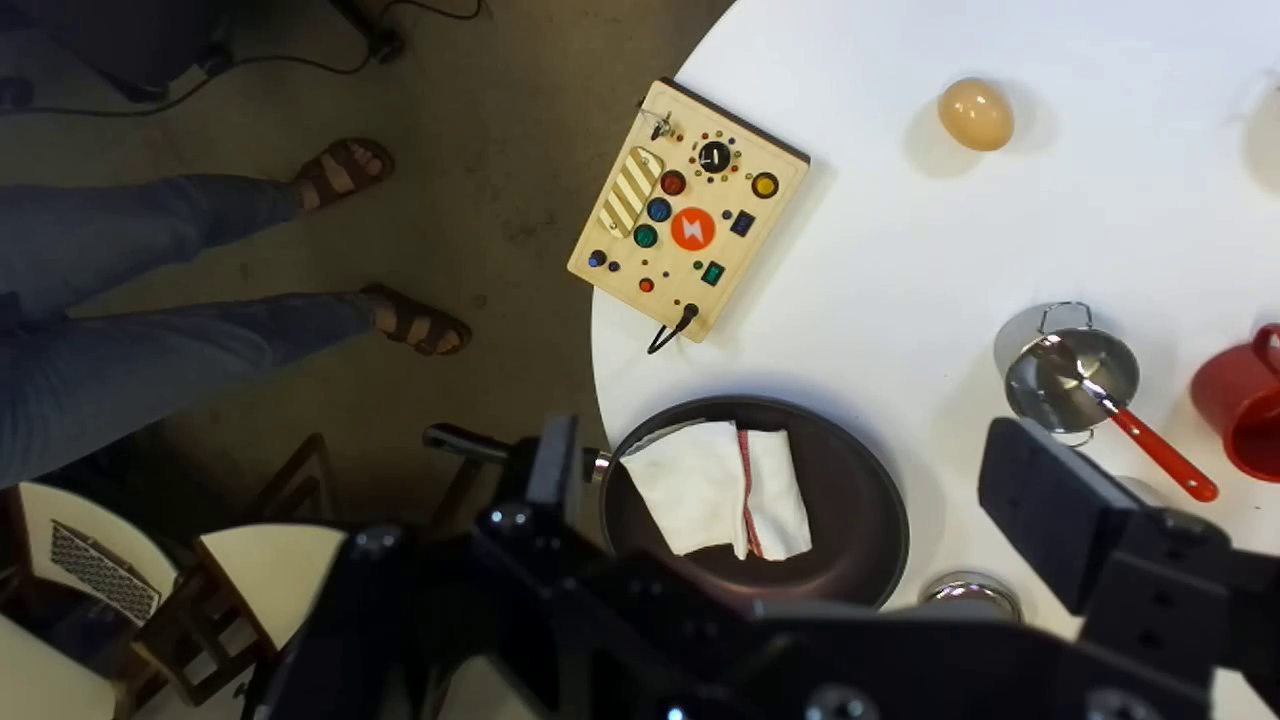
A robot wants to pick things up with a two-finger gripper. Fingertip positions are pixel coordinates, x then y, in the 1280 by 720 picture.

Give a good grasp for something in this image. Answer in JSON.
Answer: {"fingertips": [[944, 149], [1004, 78]]}

